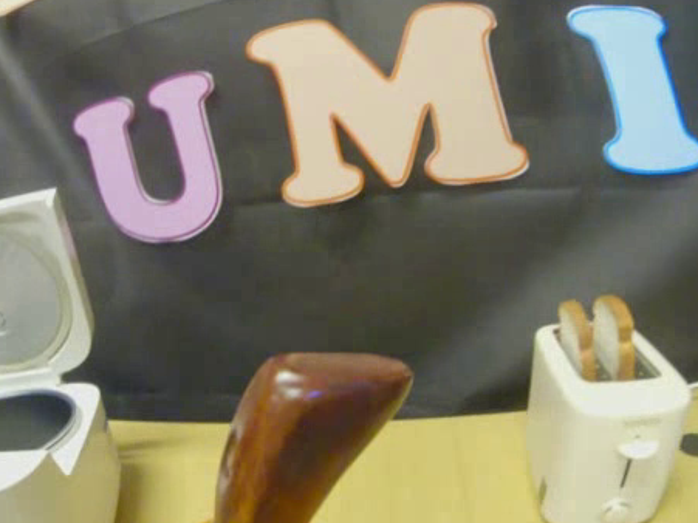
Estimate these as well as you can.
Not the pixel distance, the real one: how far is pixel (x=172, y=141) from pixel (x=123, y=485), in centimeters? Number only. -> 58.7
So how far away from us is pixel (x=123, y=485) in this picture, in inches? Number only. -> 20.2
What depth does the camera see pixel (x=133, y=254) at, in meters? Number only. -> 0.796
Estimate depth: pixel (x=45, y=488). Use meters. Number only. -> 0.272
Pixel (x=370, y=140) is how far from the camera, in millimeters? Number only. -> 707
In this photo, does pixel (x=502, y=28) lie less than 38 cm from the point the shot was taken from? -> No
